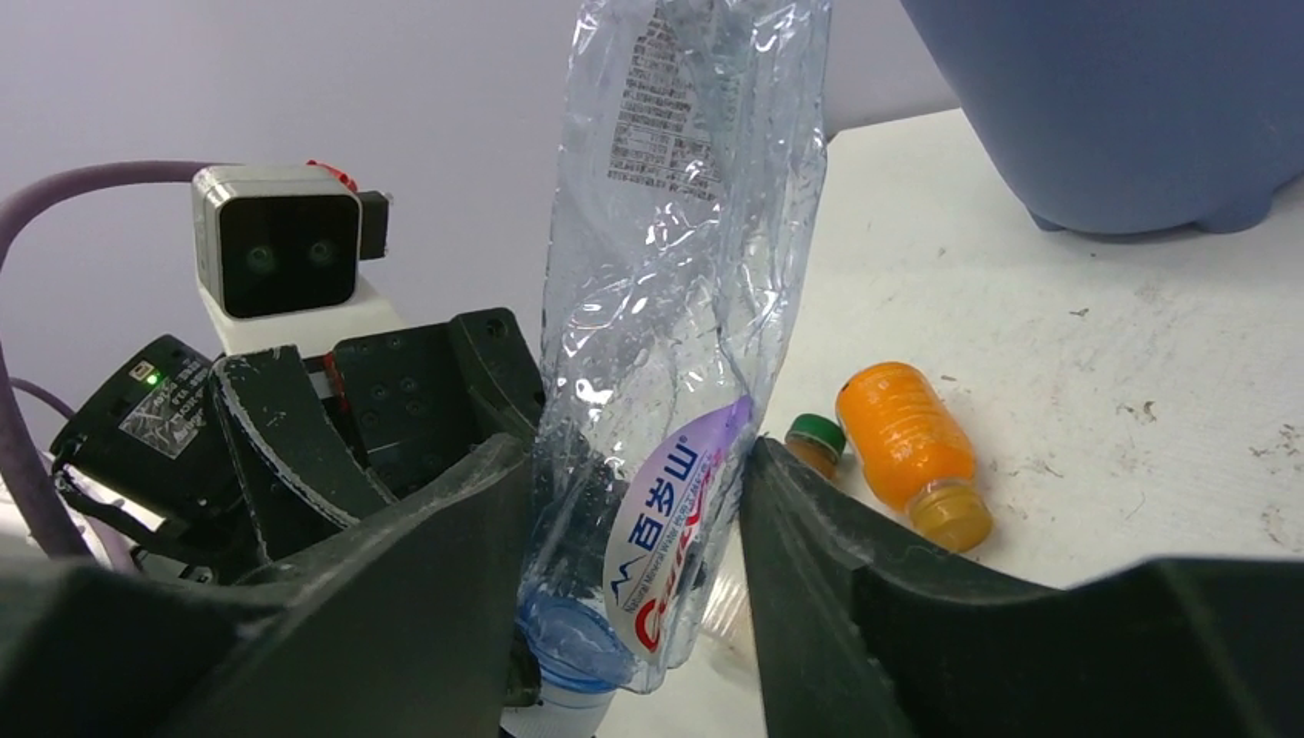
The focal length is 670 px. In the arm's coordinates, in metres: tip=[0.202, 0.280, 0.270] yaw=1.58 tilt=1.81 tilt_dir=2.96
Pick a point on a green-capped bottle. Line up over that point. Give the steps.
Green-capped bottle: at (815, 438)
Where the gripper would land: (633, 449)
Gap right in the picture ~ -0.024 m, ignoring height (the point only appears right of the landing spot because of the viewpoint)
Gap up in the picture ~ 0.243 m
Picture right, in the arm's axes = (cos(yaw), sin(yaw)) = (cos(1.58), sin(1.58)) = (-0.009, 1.000)
Picture up, in the arm's axes = (-sin(yaw), cos(yaw)) = (-1.000, -0.009)
Move = gap right * picture right + gap up * picture up = -0.024 * (-0.009, 1.000) + 0.243 * (-1.000, -0.009) = (-0.243, -0.026) m
Goal = tip + move = (0.202, 0.280) + (-0.243, -0.026) = (-0.041, 0.254) m
Length of the move = sqrt((-0.243)**2 + (-0.026)**2) = 0.244 m
Lined up before moving (within 0.02 m)? 0.244 >= 0.02, so no
